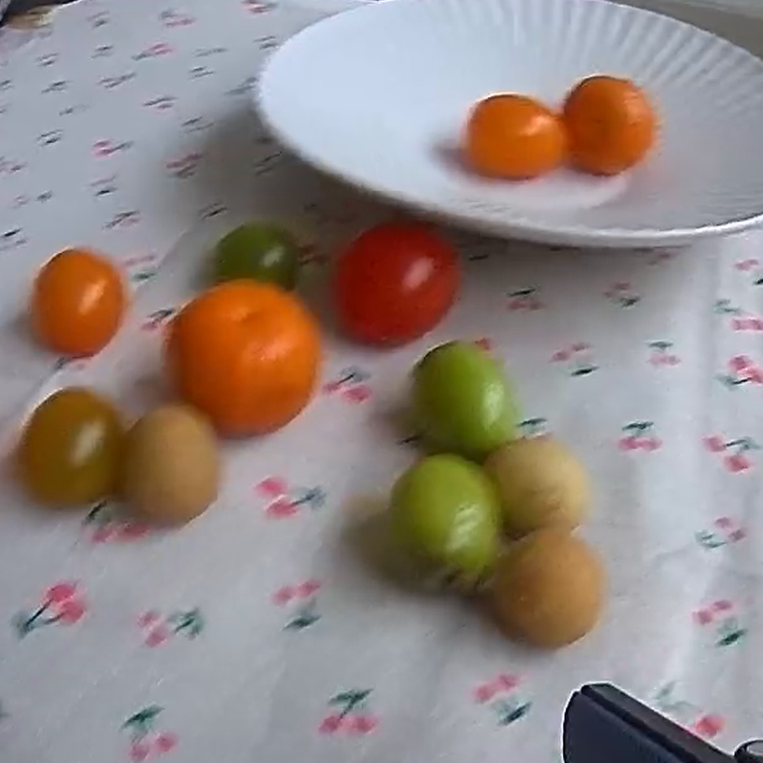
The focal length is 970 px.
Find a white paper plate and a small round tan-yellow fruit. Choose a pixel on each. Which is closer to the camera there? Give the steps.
White paper plate: at (371, 95), depth ≈ 35.4 cm
Small round tan-yellow fruit: at (169, 452), depth ≈ 23.4 cm
Comparison: 23.4 < 35.4
Closer to the camera: small round tan-yellow fruit
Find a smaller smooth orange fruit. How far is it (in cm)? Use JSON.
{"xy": [515, 136], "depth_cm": 32.2}
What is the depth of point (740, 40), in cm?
115.2
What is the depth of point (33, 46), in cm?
48.4
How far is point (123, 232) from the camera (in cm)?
34.4
